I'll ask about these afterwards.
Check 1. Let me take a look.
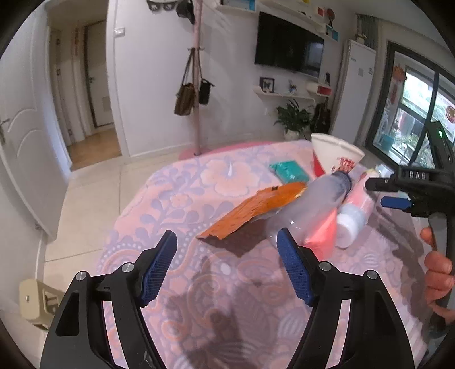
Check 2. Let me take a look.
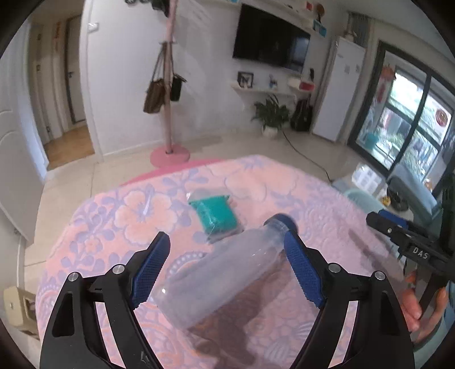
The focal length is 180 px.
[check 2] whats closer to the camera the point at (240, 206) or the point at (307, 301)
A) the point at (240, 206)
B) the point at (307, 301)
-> B
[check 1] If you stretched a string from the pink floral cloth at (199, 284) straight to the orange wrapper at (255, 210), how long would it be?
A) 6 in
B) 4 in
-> B
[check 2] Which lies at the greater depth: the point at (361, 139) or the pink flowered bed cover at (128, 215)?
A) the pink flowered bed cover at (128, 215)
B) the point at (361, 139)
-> B
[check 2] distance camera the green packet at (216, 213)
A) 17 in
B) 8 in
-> B
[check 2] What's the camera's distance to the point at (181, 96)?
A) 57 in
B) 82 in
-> A
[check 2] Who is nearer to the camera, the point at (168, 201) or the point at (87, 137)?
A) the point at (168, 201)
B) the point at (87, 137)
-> A
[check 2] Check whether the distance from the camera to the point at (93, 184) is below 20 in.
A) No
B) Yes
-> A
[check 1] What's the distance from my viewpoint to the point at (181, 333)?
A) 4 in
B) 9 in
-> A
